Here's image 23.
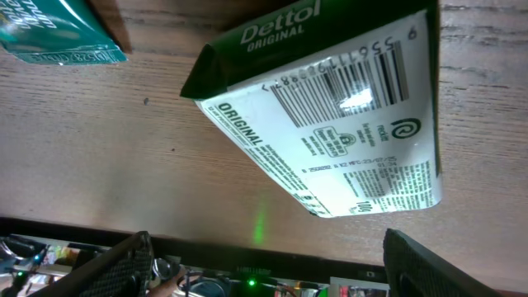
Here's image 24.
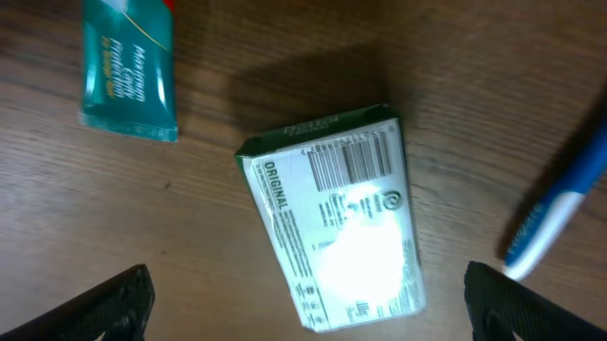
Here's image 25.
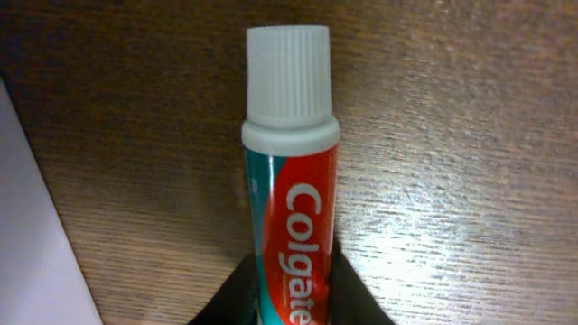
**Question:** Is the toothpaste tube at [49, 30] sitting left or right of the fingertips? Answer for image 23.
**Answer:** left

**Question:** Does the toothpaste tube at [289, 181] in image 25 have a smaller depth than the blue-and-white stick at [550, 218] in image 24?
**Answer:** yes

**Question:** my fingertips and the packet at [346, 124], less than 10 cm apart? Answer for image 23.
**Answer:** yes

